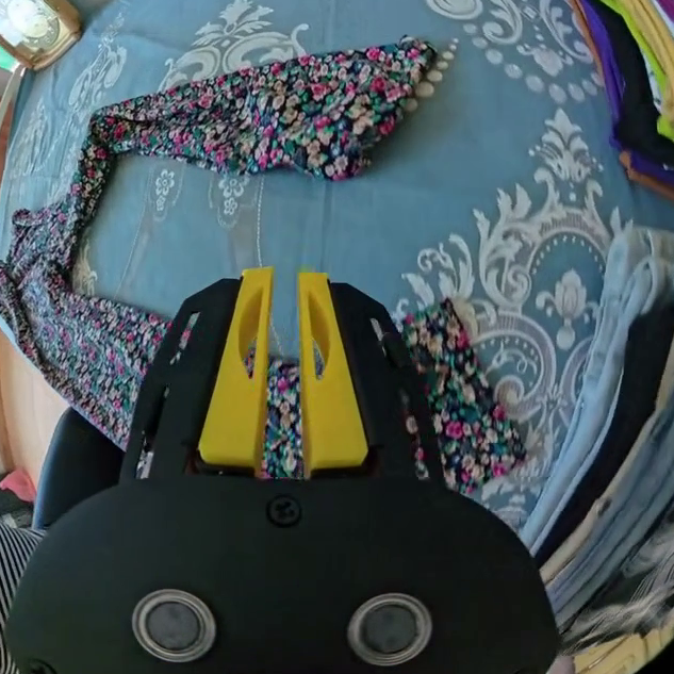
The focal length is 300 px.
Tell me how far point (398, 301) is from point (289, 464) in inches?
5.83

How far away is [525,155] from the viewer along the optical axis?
0.525 feet

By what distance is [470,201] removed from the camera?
17.5 centimetres

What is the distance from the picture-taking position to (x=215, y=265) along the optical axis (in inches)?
9.08

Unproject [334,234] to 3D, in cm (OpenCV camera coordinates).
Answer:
(0.0, -7.1, 20.2)

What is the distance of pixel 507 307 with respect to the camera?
0.180m

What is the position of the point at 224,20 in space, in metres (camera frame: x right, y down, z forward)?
(-0.110, -0.349, 0.191)

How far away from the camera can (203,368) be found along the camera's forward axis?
7.5 cm

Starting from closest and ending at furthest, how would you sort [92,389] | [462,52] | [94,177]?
[462,52], [94,177], [92,389]

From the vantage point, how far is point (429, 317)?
0.609 feet

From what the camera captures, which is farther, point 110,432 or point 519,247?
point 110,432

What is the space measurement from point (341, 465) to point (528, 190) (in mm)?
201

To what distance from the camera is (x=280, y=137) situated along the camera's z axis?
17.5 centimetres

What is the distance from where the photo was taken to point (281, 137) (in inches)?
6.85

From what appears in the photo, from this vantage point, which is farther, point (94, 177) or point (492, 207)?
point (94, 177)

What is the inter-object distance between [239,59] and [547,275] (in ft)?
1.078

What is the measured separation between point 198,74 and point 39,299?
0.408m

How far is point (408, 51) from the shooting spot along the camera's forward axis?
15.5cm

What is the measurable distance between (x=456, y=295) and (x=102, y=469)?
47.2cm

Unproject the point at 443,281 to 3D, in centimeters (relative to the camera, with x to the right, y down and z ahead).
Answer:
(7.0, -3.4, 18.8)

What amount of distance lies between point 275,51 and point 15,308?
1.924 ft

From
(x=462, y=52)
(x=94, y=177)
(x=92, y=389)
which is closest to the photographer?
(x=462, y=52)

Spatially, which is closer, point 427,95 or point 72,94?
point 427,95
